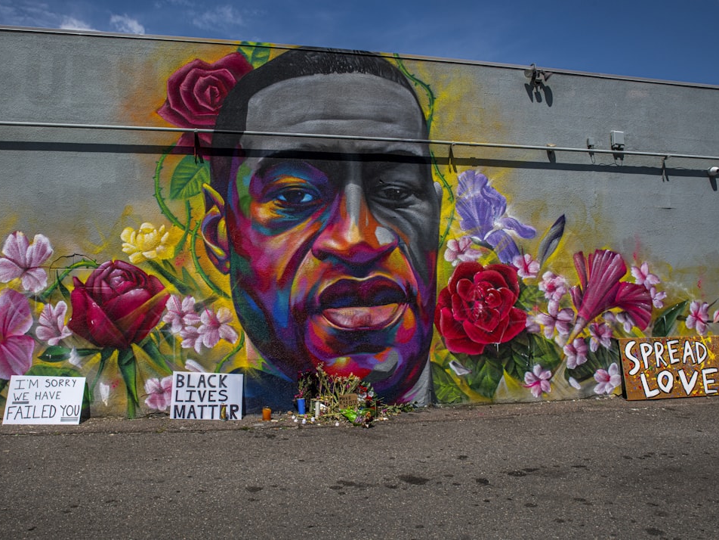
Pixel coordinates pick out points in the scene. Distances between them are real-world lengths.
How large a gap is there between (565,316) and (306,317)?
3.89 meters

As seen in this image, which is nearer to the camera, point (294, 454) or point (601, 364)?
point (294, 454)

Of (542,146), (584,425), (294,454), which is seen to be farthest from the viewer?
(542,146)

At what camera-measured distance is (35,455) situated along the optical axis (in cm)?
588

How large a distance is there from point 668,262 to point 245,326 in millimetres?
6623

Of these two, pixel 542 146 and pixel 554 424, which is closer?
pixel 554 424

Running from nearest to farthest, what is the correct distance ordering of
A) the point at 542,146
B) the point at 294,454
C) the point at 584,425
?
the point at 294,454
the point at 584,425
the point at 542,146

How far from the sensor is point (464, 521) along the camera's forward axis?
4359 millimetres

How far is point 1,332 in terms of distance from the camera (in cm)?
724

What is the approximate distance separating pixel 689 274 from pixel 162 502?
8473 mm

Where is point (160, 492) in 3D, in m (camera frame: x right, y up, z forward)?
(-1.67, -1.87, 4.87)

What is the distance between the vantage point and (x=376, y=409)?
7.68 m

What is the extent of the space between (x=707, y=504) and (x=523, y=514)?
5.19 feet

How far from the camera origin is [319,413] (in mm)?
7441

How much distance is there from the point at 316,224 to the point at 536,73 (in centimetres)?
404

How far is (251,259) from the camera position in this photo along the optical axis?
7.73 metres

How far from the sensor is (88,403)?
7.30m

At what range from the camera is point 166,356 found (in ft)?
24.5

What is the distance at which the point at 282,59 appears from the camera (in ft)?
26.2

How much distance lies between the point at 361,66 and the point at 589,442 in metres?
5.69

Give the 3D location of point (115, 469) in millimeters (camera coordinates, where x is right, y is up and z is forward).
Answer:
(-2303, -1881, 5467)

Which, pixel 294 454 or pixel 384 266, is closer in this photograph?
pixel 294 454

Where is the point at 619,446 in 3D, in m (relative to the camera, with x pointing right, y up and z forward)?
(2.86, -1.94, 6.42)
